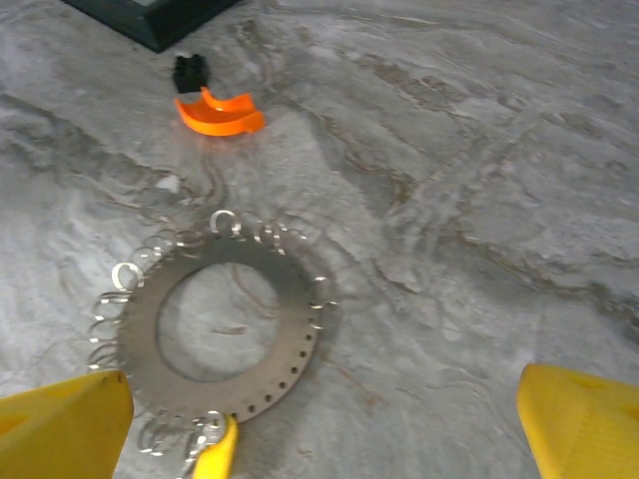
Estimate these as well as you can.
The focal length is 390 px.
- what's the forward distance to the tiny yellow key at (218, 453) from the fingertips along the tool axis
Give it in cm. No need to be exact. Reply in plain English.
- Around 8 centimeters forward.
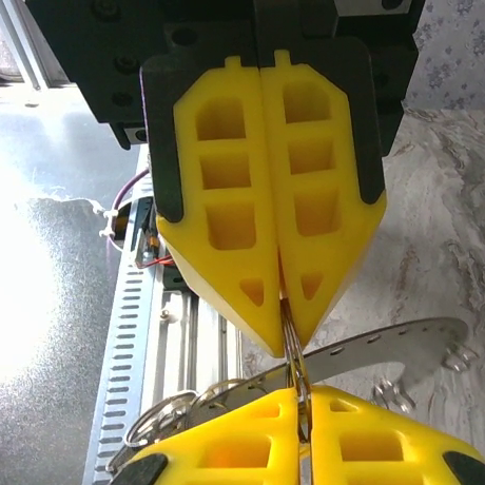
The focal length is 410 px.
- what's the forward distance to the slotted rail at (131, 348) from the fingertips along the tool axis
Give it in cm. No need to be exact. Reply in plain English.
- Around 26 centimeters forward.
